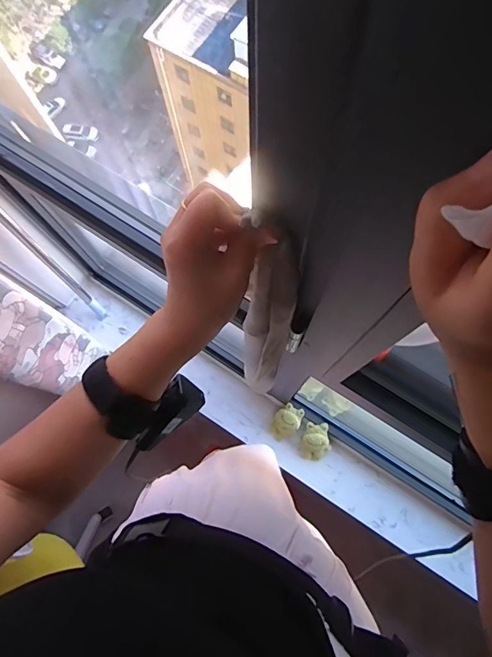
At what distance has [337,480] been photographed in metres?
1.236

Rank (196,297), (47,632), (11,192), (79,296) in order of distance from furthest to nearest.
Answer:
(79,296) > (11,192) > (47,632) > (196,297)

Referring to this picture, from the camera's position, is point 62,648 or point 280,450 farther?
point 280,450

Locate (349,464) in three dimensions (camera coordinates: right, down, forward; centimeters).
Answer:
(28.7, 37.6, 123.9)

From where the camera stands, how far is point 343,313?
3.576ft

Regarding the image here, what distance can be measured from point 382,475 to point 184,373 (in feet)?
2.043

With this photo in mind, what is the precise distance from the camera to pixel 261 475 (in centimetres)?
59.2

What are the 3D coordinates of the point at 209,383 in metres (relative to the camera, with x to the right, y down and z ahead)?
(-0.109, 0.162, 1.317)

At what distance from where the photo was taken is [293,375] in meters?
1.167

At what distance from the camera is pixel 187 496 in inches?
18.45

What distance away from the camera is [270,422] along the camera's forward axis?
125.9cm

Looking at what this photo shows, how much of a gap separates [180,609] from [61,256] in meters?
1.044

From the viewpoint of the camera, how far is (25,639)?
376mm

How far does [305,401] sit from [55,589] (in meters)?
0.907

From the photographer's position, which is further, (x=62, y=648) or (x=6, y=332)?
(x=6, y=332)

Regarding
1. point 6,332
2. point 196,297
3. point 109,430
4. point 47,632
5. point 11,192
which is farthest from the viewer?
point 11,192

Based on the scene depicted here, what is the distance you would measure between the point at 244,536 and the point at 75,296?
3.669 ft

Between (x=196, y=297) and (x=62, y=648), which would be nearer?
(x=196, y=297)

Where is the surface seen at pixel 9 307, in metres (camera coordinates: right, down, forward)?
(-0.422, -0.037, 0.796)

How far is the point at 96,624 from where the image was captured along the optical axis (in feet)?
1.310

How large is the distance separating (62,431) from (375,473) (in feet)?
3.525

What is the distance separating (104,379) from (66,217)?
37.09 inches

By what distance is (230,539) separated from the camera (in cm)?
41.8
